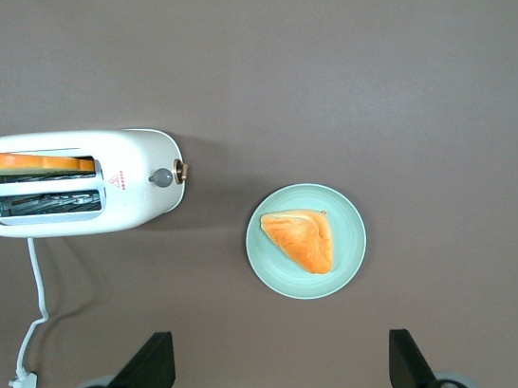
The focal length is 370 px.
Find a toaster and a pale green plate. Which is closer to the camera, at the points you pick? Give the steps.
Toaster: at (136, 184), depth: about 44.8 cm
Pale green plate: at (272, 267), depth: about 63.2 cm
Depths: 44.8 < 63.2
Answer: toaster
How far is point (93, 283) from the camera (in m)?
0.634
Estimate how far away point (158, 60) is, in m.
0.577
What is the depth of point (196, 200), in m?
0.616
